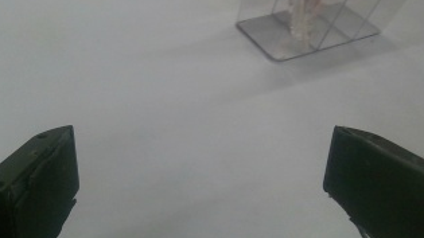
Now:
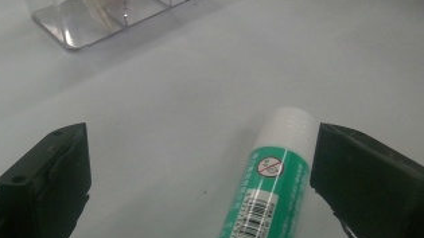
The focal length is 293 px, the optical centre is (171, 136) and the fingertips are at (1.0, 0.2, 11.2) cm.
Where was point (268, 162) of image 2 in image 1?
out of view
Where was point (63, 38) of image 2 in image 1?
[266, 48]
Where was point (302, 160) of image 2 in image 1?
out of view
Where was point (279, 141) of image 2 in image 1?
out of view
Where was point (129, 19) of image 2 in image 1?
[321, 44]
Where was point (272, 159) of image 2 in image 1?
out of view
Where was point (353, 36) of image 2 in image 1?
out of view
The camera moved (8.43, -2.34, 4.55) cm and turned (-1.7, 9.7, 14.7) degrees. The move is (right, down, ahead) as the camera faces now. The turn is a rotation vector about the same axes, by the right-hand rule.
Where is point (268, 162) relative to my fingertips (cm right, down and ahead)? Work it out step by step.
In image 1: out of view, so can't triangulate
Depth ≈ 12.0 cm
Right of the camera = (x - centre x) * depth / focal length = (268 - 171) * 12.0 / 293 = 4.0 cm
Down from the camera = (y - centre y) * depth / focal length = (162 - 136) * 12.0 / 293 = 1.1 cm
From the fingertips = (right, down, depth) - fingertips = (4.0, 1.1, 12.0) - (1.0, 0.2, 11.2) = (3.0, 0.9, 0.8) cm
Would the fingertips close on that exact spot? maybe
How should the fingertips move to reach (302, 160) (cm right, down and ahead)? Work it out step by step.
In image 1: out of view, so can't triangulate
Depth ≈ 12.2 cm
Right of the camera = (x - centre x) * depth / focal length = (302 - 171) * 12.2 / 293 = 5.5 cm
Down from the camera = (y - centre y) * depth / focal length = (160 - 136) * 12.2 / 293 = 1.0 cm
From the fingertips = (right, down, depth) - fingertips = (5.5, 1.0, 12.2) - (1.0, 0.2, 11.2) = (4.5, 0.8, 1.0) cm
Would the fingertips close on that exact spot? maybe
